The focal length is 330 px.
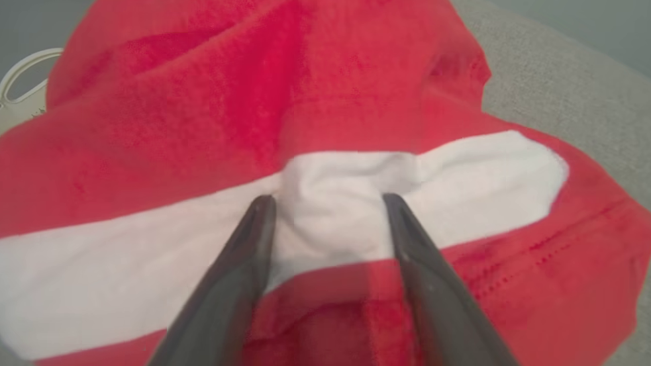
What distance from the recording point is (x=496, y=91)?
0.200 m

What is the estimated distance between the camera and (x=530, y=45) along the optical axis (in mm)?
230

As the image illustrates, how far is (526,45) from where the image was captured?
230 millimetres

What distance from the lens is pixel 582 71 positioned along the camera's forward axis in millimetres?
219

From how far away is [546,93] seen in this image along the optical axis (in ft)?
0.673

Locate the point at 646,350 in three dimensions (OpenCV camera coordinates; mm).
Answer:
(145, 76, 143)

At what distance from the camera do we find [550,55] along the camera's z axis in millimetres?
226

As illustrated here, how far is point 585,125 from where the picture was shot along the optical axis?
19.5 cm

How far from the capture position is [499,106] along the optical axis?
0.195 metres

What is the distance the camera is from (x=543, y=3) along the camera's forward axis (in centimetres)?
40.8
